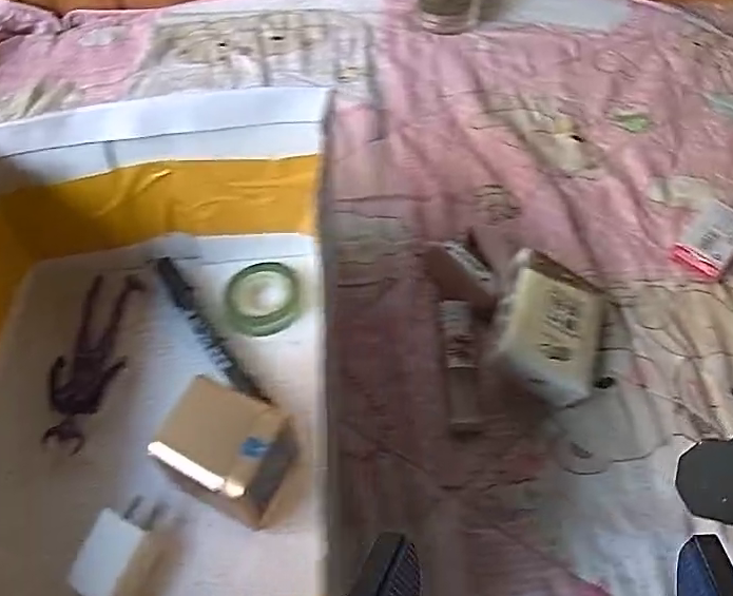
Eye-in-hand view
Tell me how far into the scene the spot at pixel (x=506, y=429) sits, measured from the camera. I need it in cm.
Looks like 32.7 cm.
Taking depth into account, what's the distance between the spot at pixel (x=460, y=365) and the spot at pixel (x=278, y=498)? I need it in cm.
Best guess: 12.0 cm.
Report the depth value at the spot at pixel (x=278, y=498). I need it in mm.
Looks like 309 mm.
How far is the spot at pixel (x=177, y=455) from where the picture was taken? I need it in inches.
Approximately 10.9 in.
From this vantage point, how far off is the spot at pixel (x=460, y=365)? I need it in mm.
It's roughly 346 mm from the lens.
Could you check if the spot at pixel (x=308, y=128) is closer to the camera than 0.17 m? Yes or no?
No.
